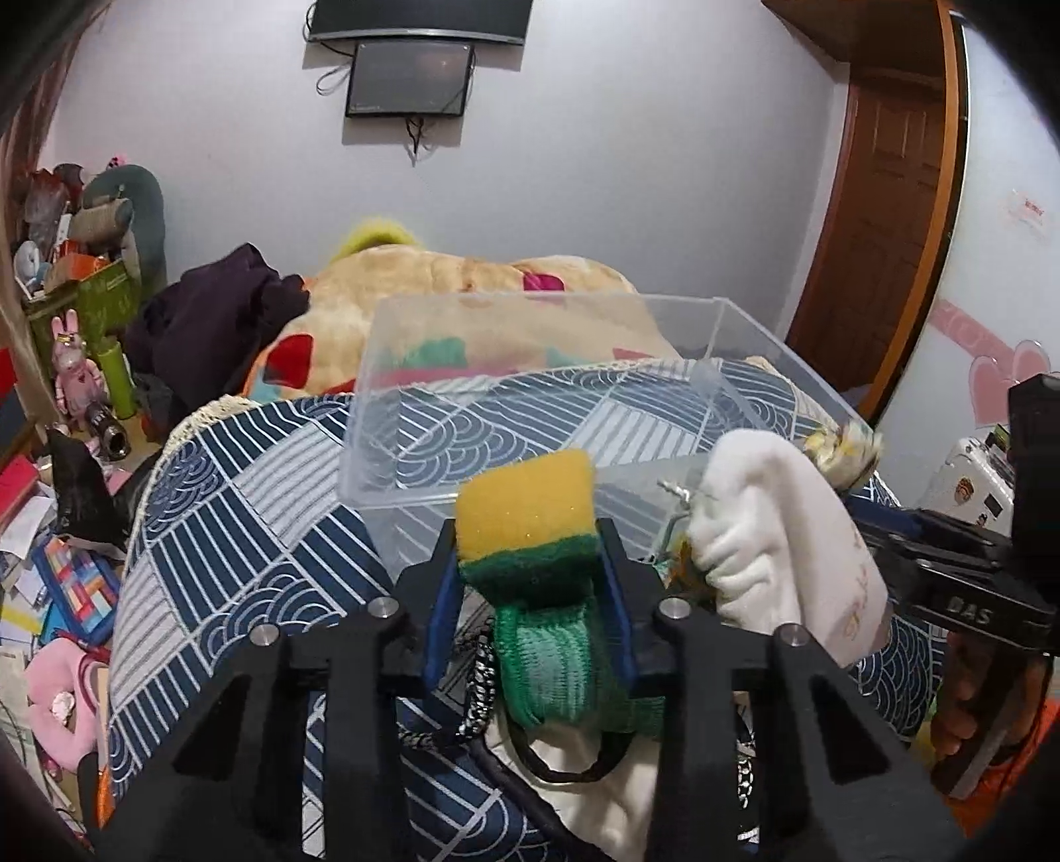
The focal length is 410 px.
Question: Where should a robot be, left or right of the dark garment at (x=200, y=333), to pull it away from the side edge of the picture it's nearest?
Answer: right

Question: If this photo were printed and then turned round through a full circle, which side would the blue patterned cloth at (x=248, y=537) be on, right or left?
Answer: left

Question: Suppose the image is mirrored across its horizontal midline. Is the dark garment at (x=200, y=333) then left or right of centre?
Answer: left

